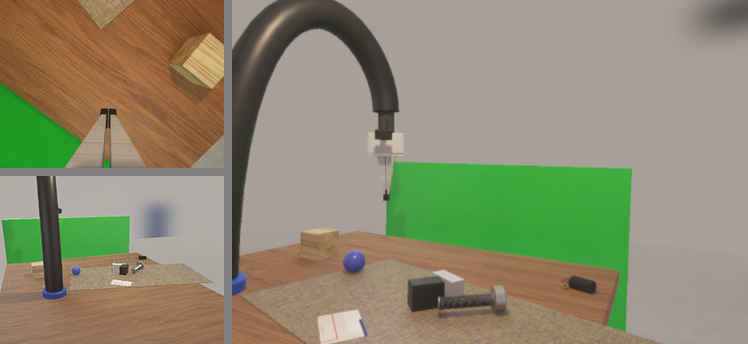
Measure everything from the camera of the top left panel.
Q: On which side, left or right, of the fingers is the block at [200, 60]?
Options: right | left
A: right
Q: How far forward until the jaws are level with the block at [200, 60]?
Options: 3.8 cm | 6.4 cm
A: 6.4 cm
